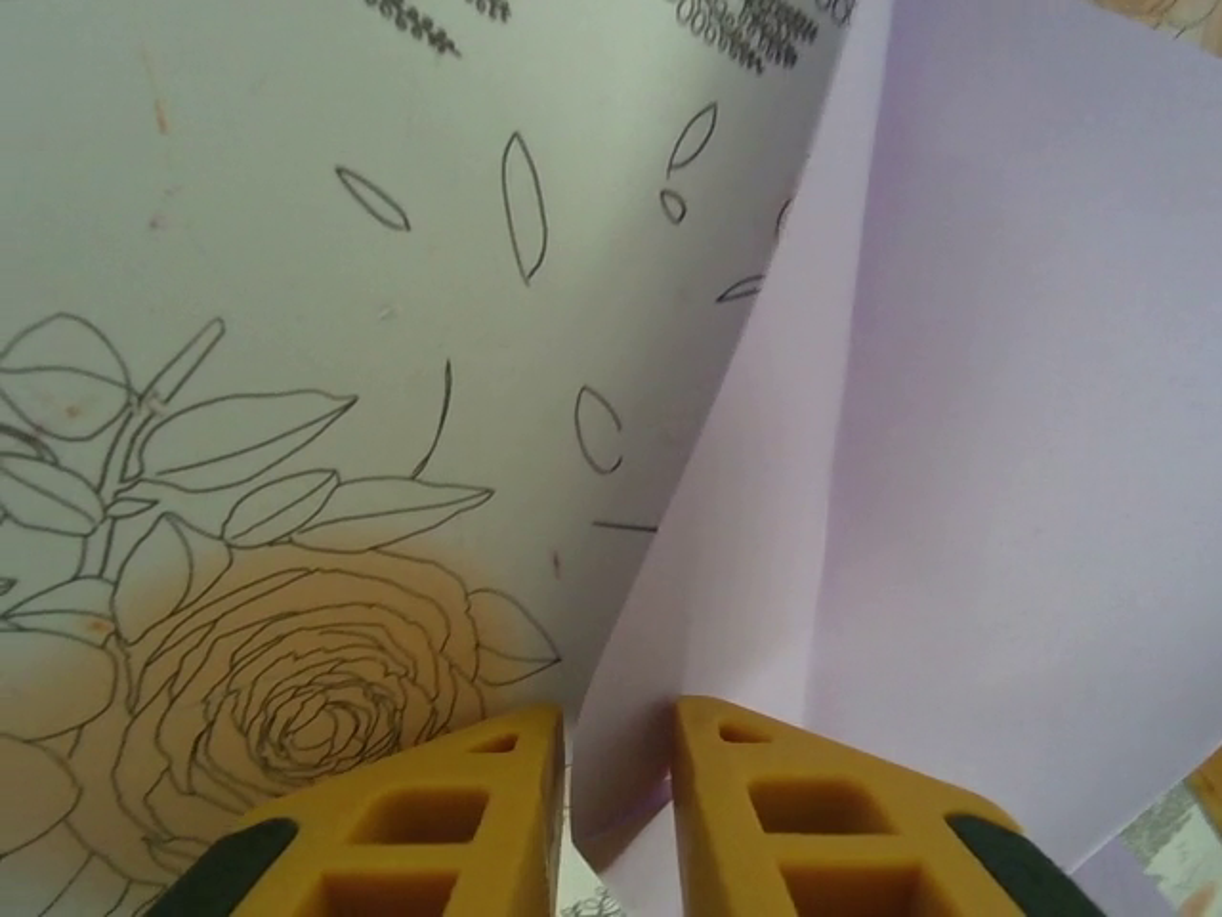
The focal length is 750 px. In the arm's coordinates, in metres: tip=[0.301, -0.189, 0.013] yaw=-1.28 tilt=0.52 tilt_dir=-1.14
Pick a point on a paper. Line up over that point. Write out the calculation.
Paper: at (1016, 621)
Going straight down, the gripper lands at: (606, 724)
Error right in the image ≈ 0.069 m
Error up in the image ≈ -0.003 m
Image right, in the arm's axes = (cos(yaw), sin(yaw)) = (cos(-1.28), sin(-1.28)) = (0.287, -0.958)
Image up, in the arm's axes = (-sin(yaw), cos(yaw)) = (0.958, 0.287)
Move = error right · image right + error up · image up = 0.069 · (0.287, -0.958) + (-0.003) · (0.958, 0.287) = (0.017, -0.067) m
Target = tip + move = (0.301, -0.189) + (0.017, -0.067) = (0.318, -0.256) m
Length of the move = √(0.017² + (-0.067)²) = 0.069 m
Lined up before the move (within 0.02 m)? 0.069 ≥ 0.02, so no
